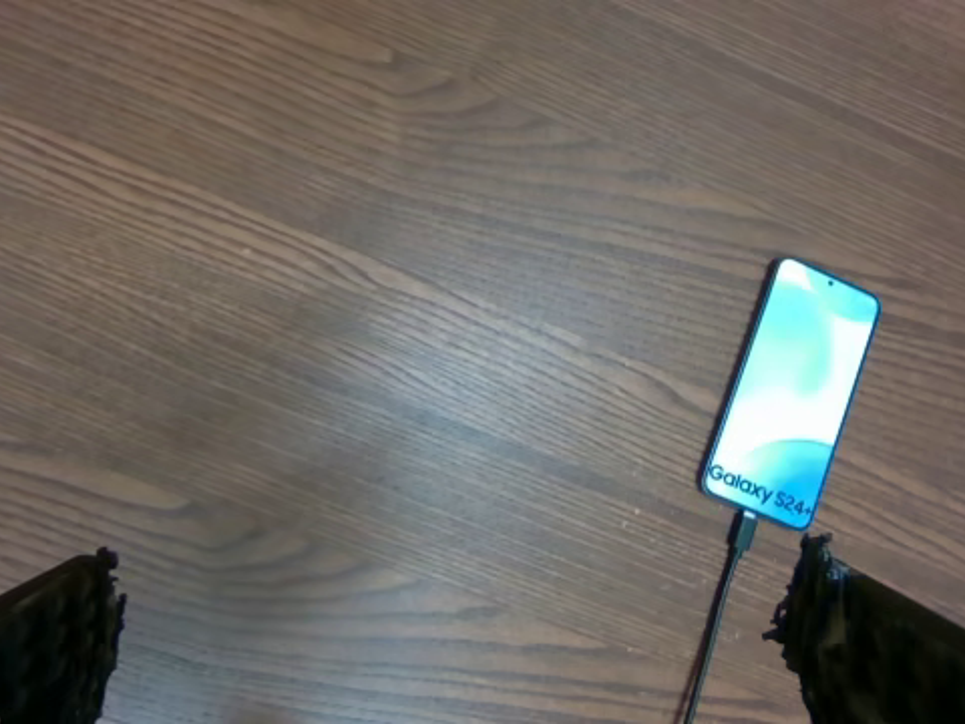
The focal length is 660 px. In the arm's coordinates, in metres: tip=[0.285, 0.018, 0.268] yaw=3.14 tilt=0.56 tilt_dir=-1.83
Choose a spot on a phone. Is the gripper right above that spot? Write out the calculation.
Phone: at (791, 393)
Where the gripper would land: (353, 465)
Offset right in the image ≈ 0.265 m
Offset up in the image ≈ 0.044 m
Image right, in the arm's axes = (cos(yaw), sin(yaw)) = (cos(3.14), sin(3.14)) = (-1.000, 0.002)
Image up, in the arm's axes = (-sin(yaw), cos(yaw)) = (-0.002, -1.000)
Move = offset right × image right + offset up × image up = 0.265 × (-1.000, 0.002) + 0.044 × (-0.002, -1.000) = (-0.265, -0.043) m
Goal = tip + move = (0.285, 0.018) + (-0.265, -0.043) = (0.020, -0.025) m
Distance to move = √((-0.265)² + (-0.043)²) = 0.268 m
Lined up (within 0.02 m)? 0.268 ≥ 0.02, so no
